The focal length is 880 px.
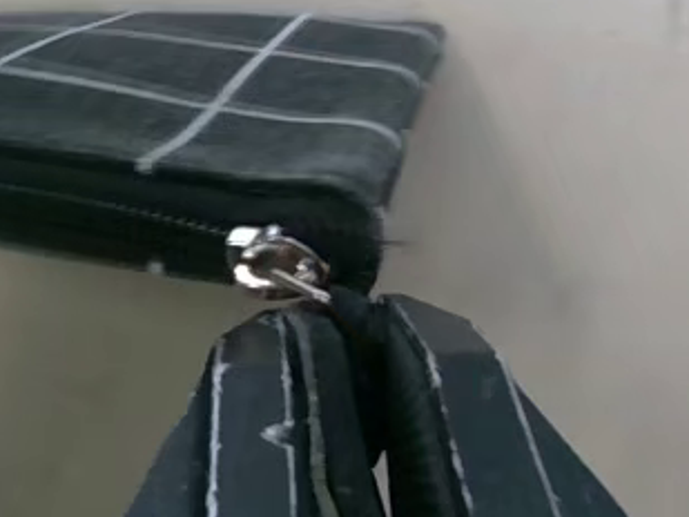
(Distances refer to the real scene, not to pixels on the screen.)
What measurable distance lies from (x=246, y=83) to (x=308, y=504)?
3.16 inches

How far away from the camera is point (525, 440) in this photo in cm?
7.0

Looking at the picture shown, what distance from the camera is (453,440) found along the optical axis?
6.9cm

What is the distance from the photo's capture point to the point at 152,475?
0.219 feet

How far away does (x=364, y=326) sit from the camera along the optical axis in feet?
0.289

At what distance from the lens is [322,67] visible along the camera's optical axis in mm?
141

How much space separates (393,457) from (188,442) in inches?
0.68

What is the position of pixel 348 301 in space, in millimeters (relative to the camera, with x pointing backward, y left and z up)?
(-92, 0, -4)

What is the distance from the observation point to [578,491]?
2.63 inches

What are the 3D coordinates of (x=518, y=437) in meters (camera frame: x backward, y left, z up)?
(-0.070, -0.013, -0.014)

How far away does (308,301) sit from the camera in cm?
9.2

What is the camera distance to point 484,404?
7.2cm

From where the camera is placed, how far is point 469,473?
2.63 inches

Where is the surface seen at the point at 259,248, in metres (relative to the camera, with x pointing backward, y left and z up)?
(-0.094, 0.009, 0.001)
